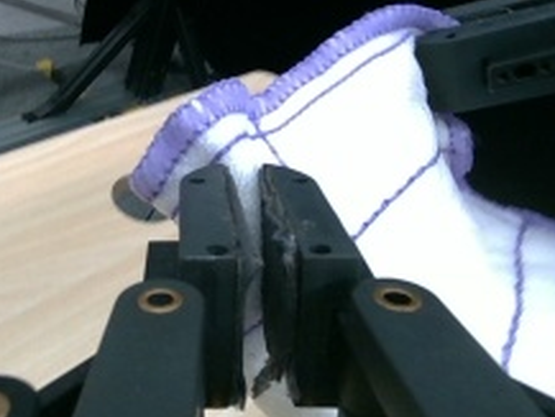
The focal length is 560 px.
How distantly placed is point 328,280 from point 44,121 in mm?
1337

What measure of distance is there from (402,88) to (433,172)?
0.02 metres

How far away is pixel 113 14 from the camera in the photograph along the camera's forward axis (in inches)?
51.75

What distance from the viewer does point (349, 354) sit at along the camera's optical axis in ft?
0.24

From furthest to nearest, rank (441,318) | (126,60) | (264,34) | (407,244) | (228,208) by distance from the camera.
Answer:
1. (126,60)
2. (264,34)
3. (407,244)
4. (228,208)
5. (441,318)

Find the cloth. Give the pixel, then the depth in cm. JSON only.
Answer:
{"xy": [374, 157], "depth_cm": 14.0}

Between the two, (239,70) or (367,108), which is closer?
(367,108)

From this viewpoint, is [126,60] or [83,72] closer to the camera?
[83,72]

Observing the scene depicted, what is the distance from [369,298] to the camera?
0.237ft

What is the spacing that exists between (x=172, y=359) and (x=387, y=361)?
0.02 metres

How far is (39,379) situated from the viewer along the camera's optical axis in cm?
27.6

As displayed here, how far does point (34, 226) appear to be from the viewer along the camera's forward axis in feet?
1.11

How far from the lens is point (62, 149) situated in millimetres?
395

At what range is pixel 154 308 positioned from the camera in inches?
2.66

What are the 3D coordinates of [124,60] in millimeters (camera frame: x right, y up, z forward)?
(-419, 407, 1455)

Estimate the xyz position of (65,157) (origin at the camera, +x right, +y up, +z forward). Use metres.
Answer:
(-0.156, 0.037, 0.390)

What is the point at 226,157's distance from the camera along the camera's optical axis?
11.4 cm

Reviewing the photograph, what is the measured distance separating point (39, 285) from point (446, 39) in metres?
0.26
